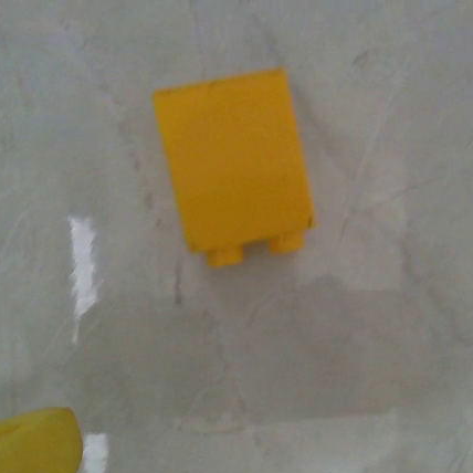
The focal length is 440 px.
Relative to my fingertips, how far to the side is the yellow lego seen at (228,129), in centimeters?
left: 1.5 centimeters
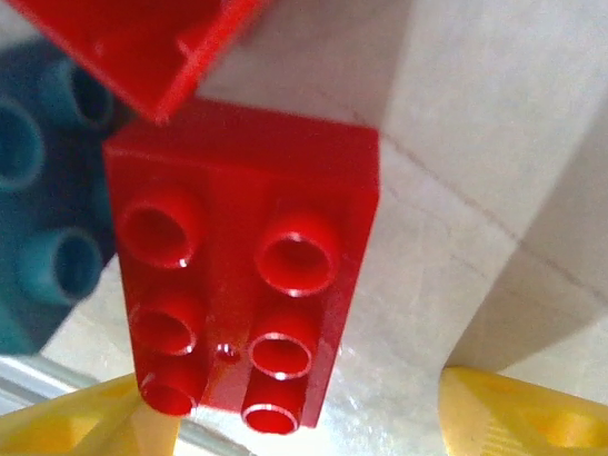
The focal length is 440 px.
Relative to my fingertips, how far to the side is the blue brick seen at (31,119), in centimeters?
left: 3.2 centimeters
